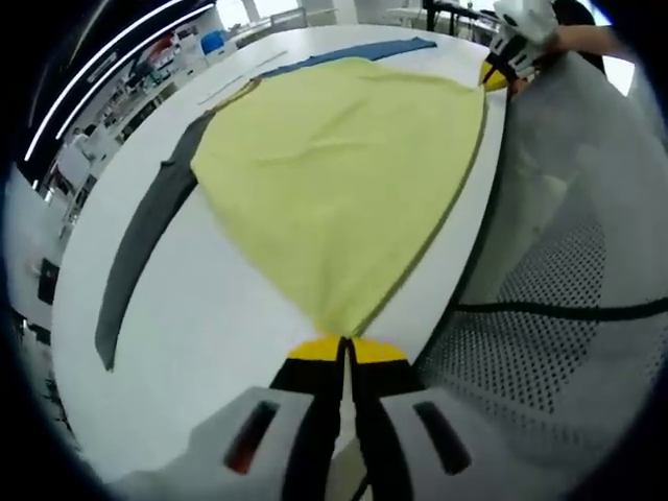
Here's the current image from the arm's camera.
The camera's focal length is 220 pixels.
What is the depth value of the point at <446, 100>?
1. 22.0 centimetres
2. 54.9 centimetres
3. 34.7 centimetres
1. 22.0 centimetres
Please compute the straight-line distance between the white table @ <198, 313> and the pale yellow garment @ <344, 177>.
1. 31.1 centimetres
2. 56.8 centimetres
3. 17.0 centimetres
3. 17.0 centimetres
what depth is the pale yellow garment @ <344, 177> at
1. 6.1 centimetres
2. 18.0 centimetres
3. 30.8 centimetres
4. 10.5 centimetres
2. 18.0 centimetres
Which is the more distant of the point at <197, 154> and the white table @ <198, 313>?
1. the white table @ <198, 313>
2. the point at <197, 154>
2. the point at <197, 154>
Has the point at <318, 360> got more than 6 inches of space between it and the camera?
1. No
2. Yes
1. No
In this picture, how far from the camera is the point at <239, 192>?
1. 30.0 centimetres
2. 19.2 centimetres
2. 19.2 centimetres
